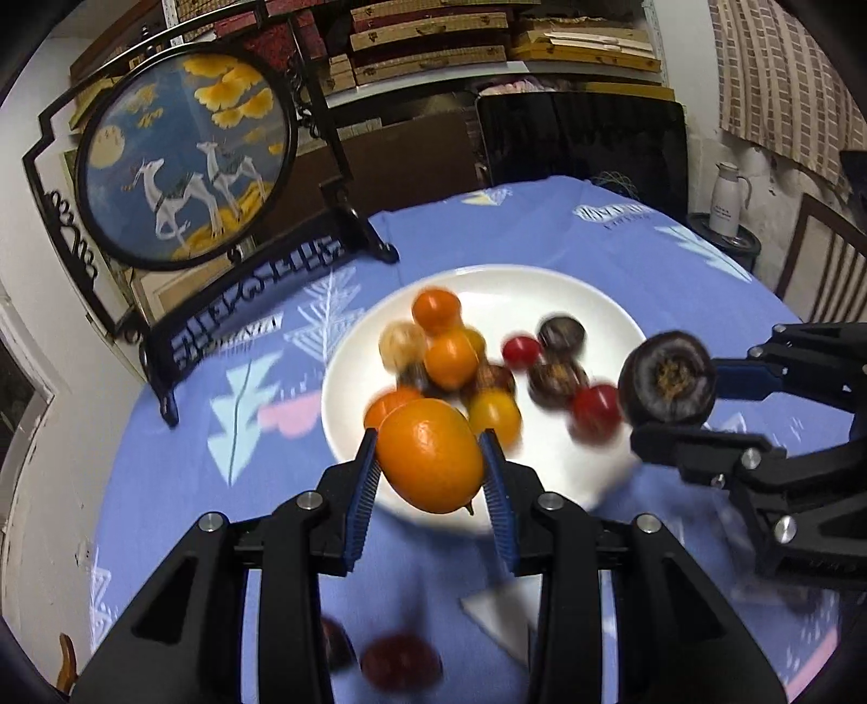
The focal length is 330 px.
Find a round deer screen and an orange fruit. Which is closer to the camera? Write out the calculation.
Round deer screen: at (183, 157), depth: about 26.1 cm
Orange fruit: at (430, 458), depth: about 9.3 cm
Depths: 9.3 < 26.1
Answer: orange fruit
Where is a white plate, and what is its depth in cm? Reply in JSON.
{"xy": [590, 302], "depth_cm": 27.1}
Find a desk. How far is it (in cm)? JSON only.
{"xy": [179, 461], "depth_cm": 27.1}
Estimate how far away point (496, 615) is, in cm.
14.3
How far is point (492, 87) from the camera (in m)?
0.896
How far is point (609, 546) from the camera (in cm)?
6.2
